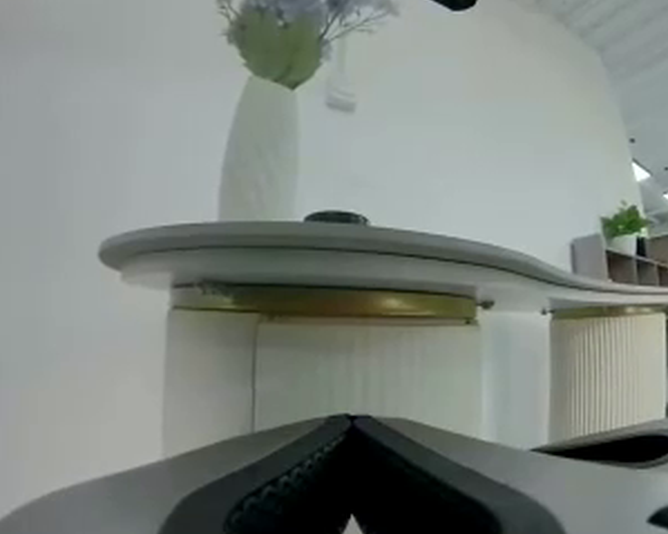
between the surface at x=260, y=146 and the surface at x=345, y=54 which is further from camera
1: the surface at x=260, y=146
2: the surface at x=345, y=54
2
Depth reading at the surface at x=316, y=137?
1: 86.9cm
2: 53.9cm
1
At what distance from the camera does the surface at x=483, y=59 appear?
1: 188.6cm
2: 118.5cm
2
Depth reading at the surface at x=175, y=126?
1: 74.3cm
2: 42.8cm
1
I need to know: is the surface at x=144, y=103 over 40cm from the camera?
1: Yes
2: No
1
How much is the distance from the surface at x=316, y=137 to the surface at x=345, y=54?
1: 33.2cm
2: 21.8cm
1
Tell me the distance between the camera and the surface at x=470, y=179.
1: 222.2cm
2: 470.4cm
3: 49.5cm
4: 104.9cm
4
